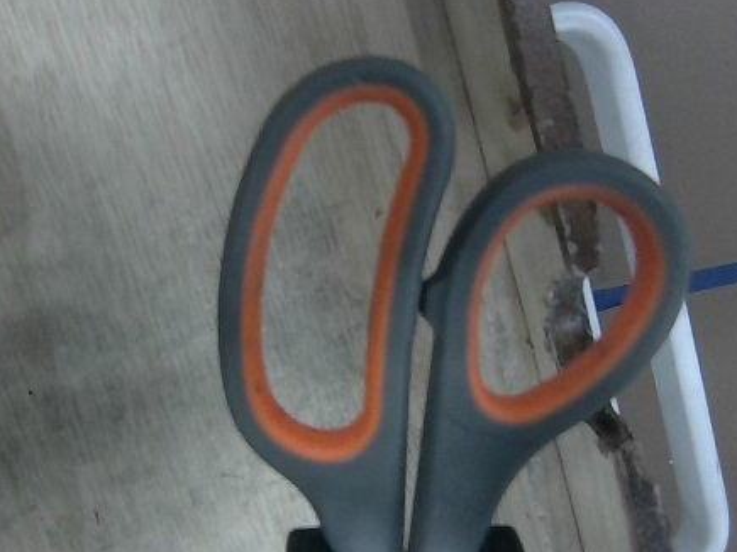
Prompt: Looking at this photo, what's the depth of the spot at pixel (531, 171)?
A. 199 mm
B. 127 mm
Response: B. 127 mm

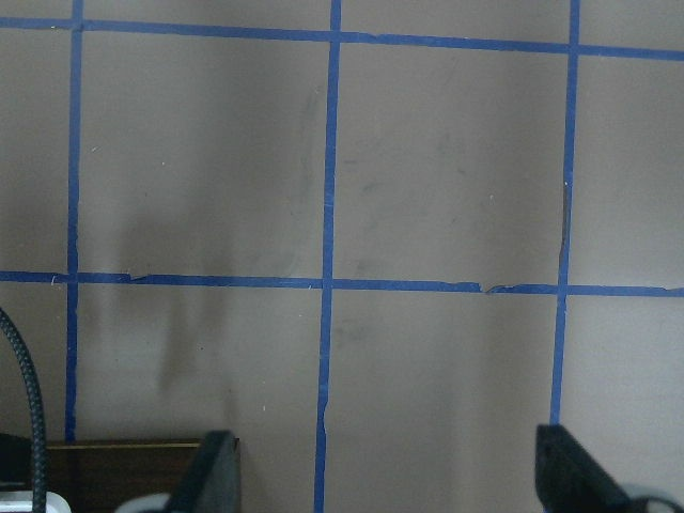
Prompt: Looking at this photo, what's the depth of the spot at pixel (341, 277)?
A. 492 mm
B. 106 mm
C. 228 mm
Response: A. 492 mm

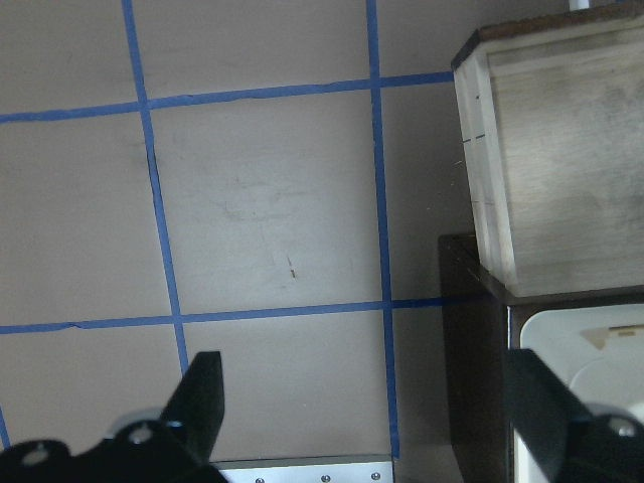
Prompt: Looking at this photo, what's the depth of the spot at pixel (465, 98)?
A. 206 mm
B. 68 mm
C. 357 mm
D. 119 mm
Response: C. 357 mm

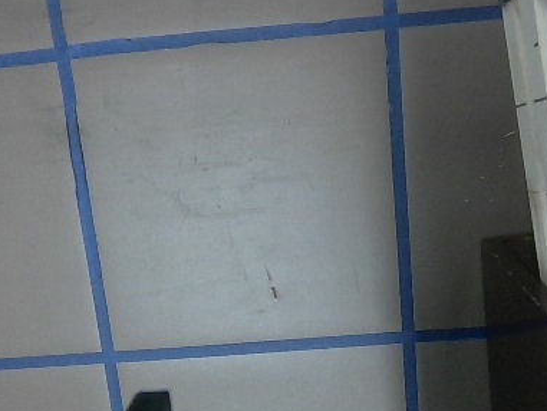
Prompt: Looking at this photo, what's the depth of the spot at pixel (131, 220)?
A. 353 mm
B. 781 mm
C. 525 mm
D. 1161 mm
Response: C. 525 mm

